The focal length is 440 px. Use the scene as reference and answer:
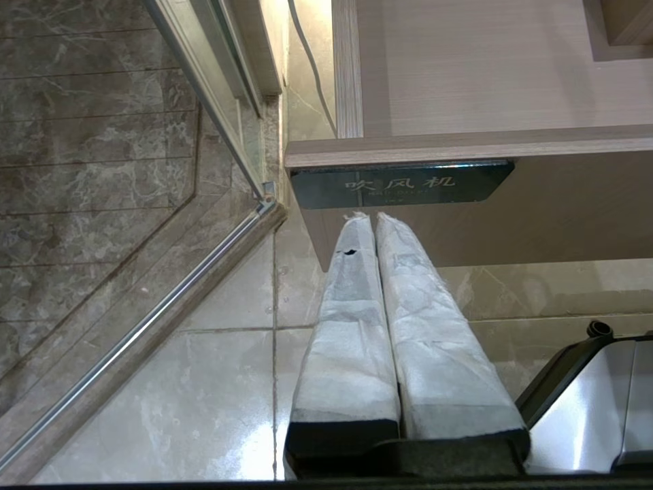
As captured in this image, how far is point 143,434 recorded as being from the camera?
1.818ft

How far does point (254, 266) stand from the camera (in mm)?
612

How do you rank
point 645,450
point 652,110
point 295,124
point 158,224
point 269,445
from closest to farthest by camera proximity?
point 645,450 < point 652,110 < point 269,445 < point 158,224 < point 295,124

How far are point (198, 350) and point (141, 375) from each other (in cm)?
7.9

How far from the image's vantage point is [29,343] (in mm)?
574

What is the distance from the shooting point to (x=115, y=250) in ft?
1.981

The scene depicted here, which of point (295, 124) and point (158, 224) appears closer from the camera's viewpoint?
point (158, 224)

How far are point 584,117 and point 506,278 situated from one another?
26.5 cm

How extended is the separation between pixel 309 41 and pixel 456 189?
0.602 meters

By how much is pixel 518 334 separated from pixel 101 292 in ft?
1.852

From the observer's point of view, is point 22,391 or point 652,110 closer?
point 652,110

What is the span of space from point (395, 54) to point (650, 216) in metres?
0.260

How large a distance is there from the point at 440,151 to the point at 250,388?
47.1cm

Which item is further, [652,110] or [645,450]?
[652,110]

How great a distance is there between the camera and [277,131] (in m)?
0.628

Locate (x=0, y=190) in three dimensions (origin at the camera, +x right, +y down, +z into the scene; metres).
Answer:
(-0.474, -0.079, 0.637)

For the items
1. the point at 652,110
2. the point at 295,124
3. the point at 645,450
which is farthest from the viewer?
the point at 295,124

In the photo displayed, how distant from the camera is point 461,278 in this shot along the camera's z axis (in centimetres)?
60.1

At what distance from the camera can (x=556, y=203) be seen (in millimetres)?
227

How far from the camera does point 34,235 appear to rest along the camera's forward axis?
614mm

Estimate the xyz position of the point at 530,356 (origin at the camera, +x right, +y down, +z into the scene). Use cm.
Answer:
(27.1, 14.8, 57.1)

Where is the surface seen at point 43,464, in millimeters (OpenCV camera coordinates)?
(-358, 277, 547)

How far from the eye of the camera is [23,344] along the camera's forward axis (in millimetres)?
574
